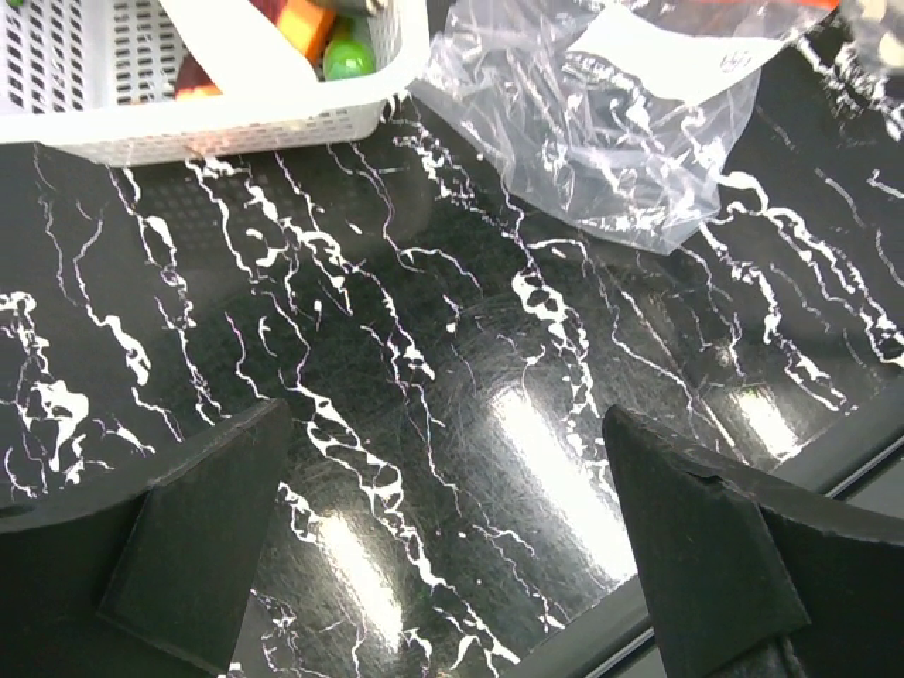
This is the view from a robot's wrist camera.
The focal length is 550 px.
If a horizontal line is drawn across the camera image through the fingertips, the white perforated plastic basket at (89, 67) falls above it.
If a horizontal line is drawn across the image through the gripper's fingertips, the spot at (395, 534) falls below it.
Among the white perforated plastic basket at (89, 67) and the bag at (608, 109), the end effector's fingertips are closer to the bag.
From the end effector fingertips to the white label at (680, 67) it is 38.5 cm.
